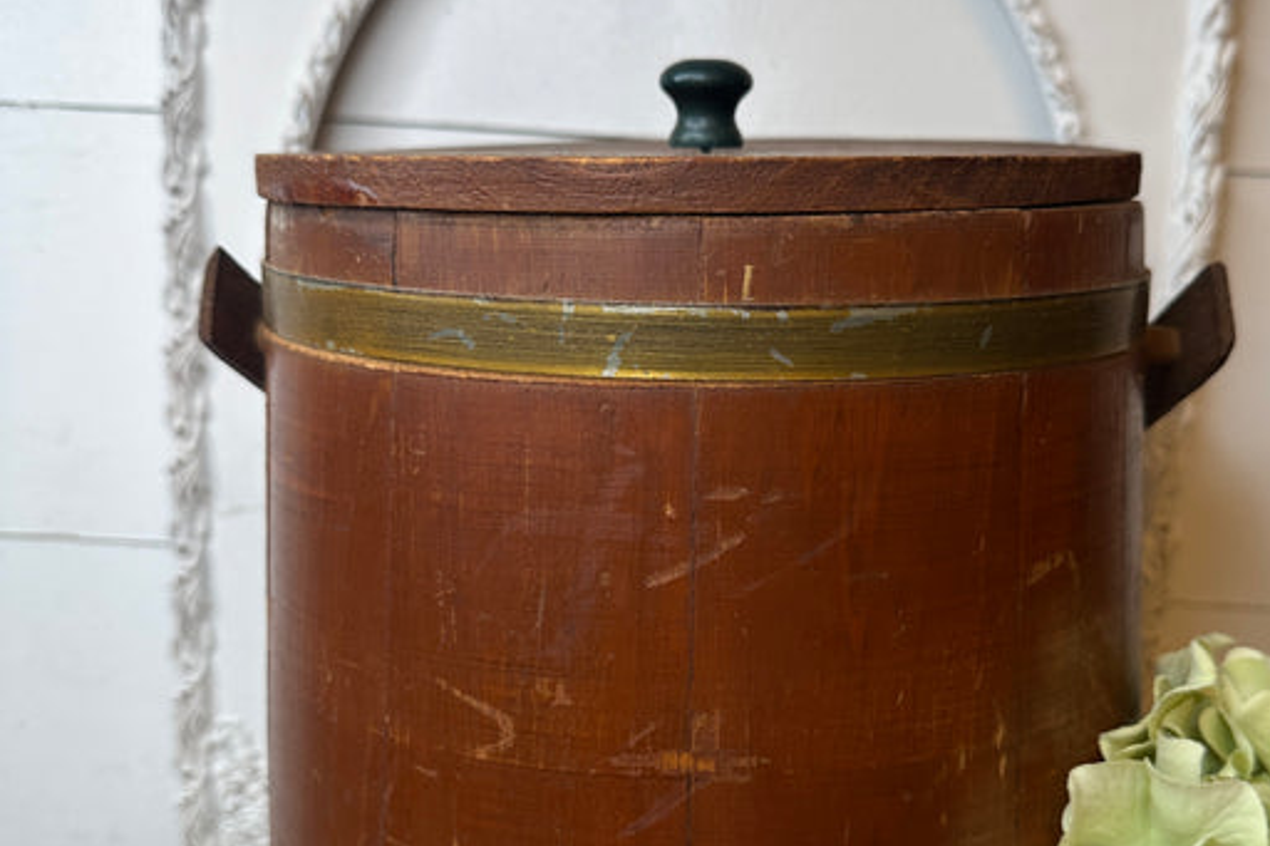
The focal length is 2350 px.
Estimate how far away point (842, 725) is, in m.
0.599
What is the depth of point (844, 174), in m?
0.579
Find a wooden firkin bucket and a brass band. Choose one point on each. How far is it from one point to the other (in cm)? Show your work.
Wooden firkin bucket: pixel (698, 636), depth ≈ 59.0 cm
Brass band: pixel (698, 333), depth ≈ 57.9 cm
Gap in the image plane ≈ 7.5 cm
Depth gap = 59.0 − 57.9 = 1.1 cm
Distance = √(gap in the image plane² + depth gap²) = √(7.5² + 1.1²) = 7.6 cm
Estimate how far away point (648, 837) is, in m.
0.599
